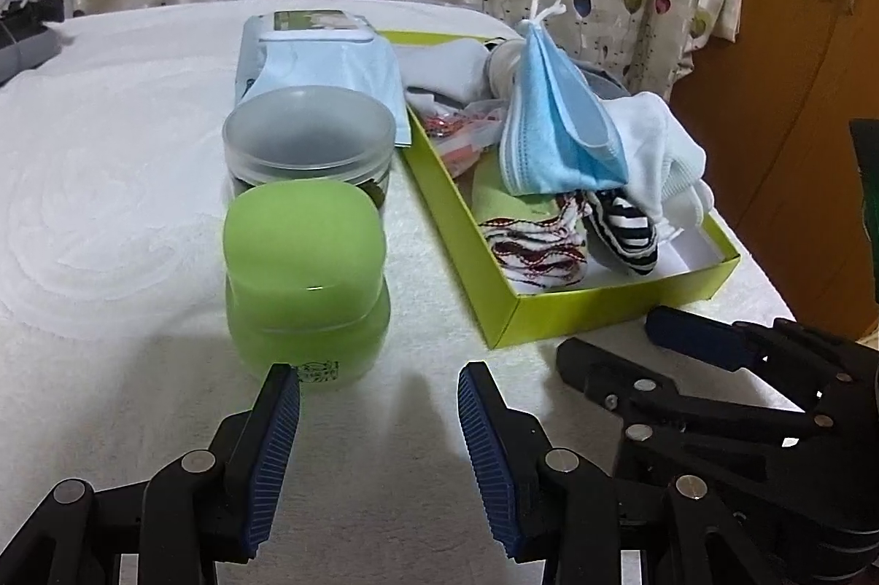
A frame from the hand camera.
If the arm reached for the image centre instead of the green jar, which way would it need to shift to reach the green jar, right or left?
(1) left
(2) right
(1) left
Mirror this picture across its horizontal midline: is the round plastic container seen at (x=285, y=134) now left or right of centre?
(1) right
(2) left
(2) left
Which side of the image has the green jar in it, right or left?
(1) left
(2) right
(1) left
